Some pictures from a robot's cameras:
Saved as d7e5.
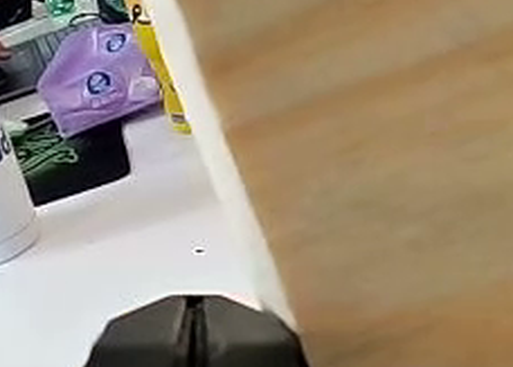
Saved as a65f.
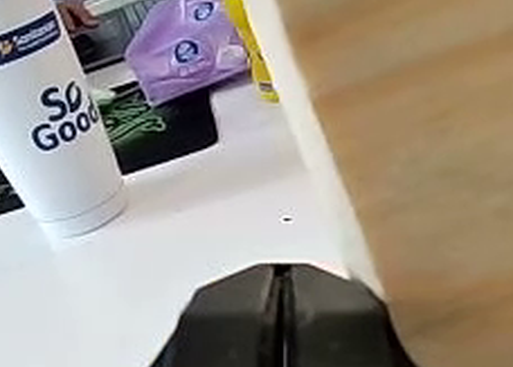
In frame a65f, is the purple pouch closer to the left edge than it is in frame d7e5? no
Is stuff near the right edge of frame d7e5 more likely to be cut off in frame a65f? yes
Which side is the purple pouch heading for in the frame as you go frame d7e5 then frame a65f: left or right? right
